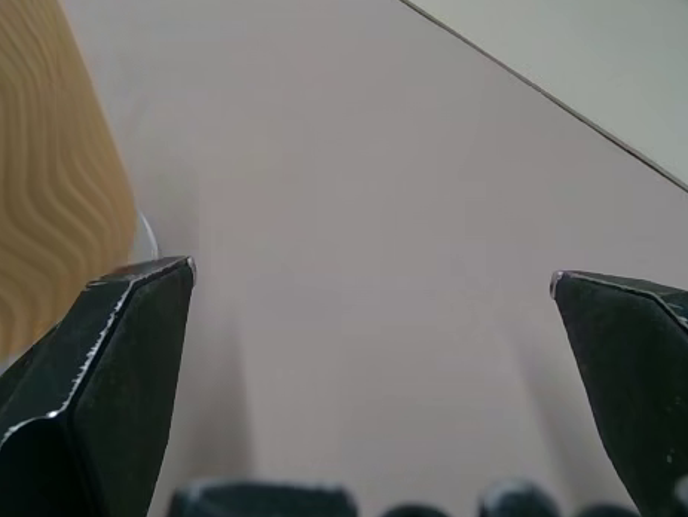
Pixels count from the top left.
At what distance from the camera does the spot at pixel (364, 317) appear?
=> 151 mm.
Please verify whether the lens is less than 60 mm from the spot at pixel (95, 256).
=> No.
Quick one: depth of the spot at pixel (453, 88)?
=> 227 mm.
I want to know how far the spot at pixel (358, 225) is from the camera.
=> 172 mm.
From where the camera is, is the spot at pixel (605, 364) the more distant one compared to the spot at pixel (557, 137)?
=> No.
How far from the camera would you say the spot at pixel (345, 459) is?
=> 127 mm.
